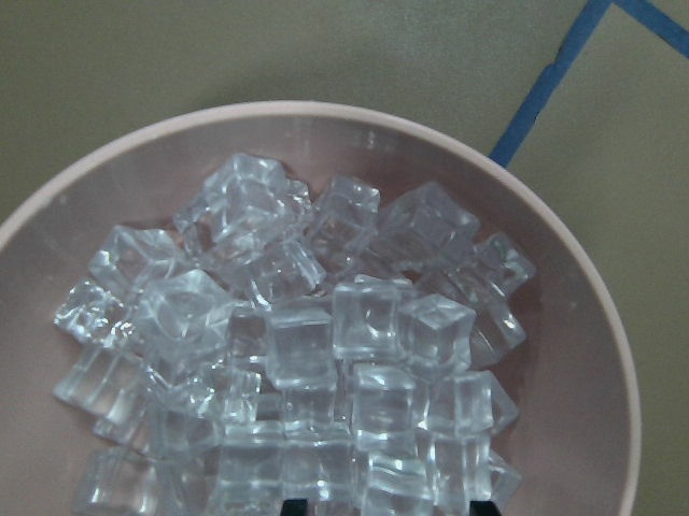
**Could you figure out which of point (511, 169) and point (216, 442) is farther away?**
Point (511, 169)

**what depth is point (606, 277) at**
24.4 cm

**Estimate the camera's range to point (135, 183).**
14.5 cm

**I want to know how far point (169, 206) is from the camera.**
17.1 cm

